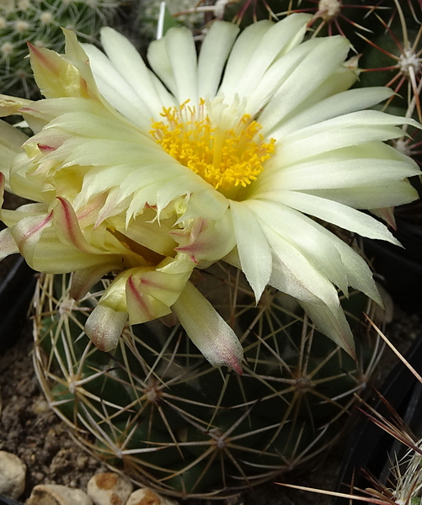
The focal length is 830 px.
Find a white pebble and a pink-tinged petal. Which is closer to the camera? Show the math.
White pebble: at (57, 496), depth ≈ 16.7 cm
Pink-tinged petal: at (208, 329), depth ≈ 12.8 cm
Depths: 12.8 < 16.7
Closer: pink-tinged petal
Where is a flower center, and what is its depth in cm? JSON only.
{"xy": [214, 144], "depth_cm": 15.5}
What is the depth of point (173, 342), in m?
0.146
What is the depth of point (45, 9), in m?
0.213
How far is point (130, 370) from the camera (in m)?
0.150
